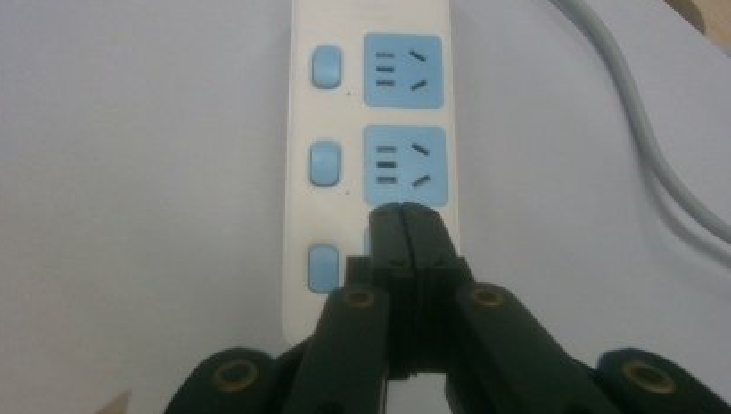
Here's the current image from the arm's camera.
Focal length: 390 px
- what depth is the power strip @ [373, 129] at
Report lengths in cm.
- 16.3 cm
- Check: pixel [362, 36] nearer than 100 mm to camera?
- no
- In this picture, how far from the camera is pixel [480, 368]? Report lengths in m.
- 0.061 m
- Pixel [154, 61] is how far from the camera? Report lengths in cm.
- 19.1 cm
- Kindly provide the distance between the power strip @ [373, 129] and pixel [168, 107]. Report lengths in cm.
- 10.3 cm
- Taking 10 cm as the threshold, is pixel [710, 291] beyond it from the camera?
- yes
